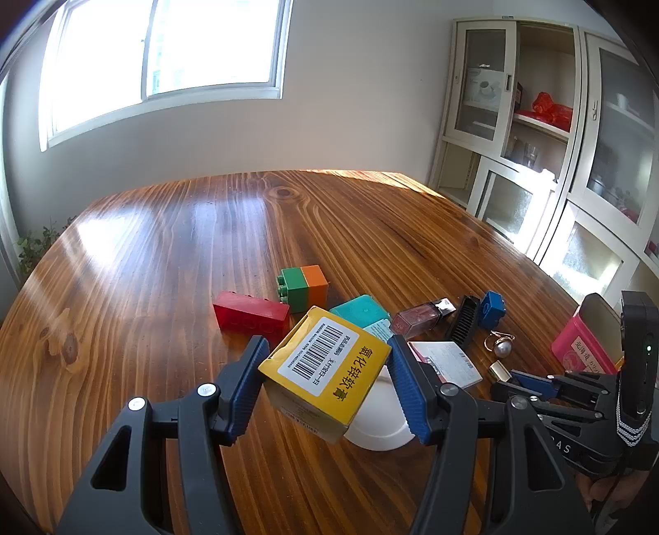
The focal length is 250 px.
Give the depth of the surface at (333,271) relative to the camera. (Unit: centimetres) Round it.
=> 30 centimetres.
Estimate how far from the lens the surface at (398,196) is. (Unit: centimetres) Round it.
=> 57 centimetres.
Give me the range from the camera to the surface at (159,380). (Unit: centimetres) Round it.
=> 16 centimetres.
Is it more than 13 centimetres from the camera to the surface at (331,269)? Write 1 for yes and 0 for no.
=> 1
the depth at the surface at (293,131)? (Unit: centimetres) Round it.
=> 105 centimetres.
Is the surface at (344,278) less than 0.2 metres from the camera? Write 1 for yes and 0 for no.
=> 0
